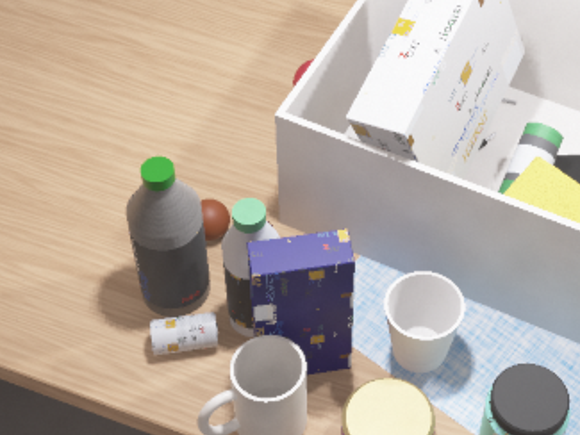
(1) Guess how far the ball at <215, 218> is from the lens. Roughly is fine.
Solution: Around 125 cm
(2) Guess how far the box at <306, 295> is from the lens. Roughly is fine.
Solution: Around 107 cm
(3) Guess how far the battery at <184, 334> is from the lens. Roughly is fine.
Solution: Around 117 cm
(4) Guess how far the bottle at <168, 241> is from the lens. Roughly is fine.
Solution: Around 112 cm
(5) Guess how far the point at <395, 385> is from the lens. Roughly is fine.
Solution: Around 113 cm
(6) Guess how far the point at <552, 177> is from the lens. Roughly is fine.
Solution: Around 121 cm
(7) Find the distance between the battery at <184, 334> and the point at <298, 416>. Roughly is fine.
Solution: Around 14 cm
(8) distance the box at <306, 295> and the bottle at <168, 241>
Roughly is fine.
Solution: Around 14 cm
